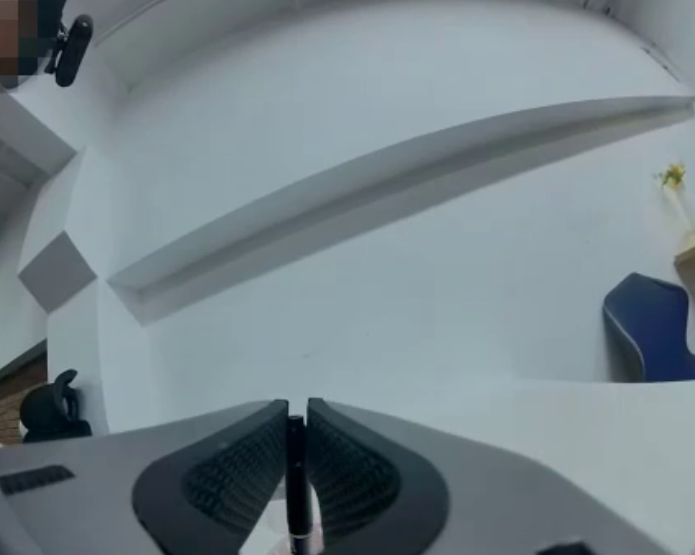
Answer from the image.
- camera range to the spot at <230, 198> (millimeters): 682
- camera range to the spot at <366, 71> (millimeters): 860
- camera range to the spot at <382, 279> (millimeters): 750
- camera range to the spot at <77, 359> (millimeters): 505
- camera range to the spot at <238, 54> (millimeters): 1054
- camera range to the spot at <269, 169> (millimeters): 707
